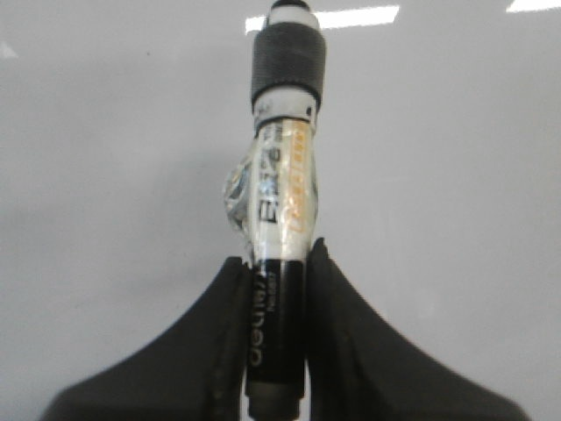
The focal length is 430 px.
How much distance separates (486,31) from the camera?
0.222 meters

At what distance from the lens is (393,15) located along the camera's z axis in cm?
21.3

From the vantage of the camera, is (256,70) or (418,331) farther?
(418,331)

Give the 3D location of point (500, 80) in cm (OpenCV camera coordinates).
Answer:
(11.7, -5.9, 23.1)

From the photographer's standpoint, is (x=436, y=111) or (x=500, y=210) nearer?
(x=436, y=111)

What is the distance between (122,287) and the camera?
9.28 inches

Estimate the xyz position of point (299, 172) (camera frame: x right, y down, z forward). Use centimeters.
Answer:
(0.5, -0.5, 12.1)

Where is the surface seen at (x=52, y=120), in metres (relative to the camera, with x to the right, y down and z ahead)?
(-0.108, -0.033, 0.205)

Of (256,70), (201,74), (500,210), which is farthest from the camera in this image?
(500,210)

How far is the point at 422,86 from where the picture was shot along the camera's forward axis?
0.226m

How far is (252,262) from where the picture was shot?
117 millimetres

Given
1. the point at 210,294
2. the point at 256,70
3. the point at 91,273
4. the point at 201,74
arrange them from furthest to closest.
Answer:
the point at 91,273 → the point at 201,74 → the point at 256,70 → the point at 210,294

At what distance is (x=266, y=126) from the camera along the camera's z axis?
0.126 m

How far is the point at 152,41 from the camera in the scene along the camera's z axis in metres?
0.201

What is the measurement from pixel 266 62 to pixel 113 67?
4.12 inches

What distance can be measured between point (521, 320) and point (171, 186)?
236 millimetres

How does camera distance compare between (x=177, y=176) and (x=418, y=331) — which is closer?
(x=177, y=176)

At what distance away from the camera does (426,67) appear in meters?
0.223

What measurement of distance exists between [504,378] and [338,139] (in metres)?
0.205

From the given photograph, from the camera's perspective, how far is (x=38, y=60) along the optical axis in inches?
7.73

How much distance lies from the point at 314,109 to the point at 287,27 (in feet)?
0.084

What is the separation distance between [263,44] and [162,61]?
0.090m

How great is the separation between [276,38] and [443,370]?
0.327 ft
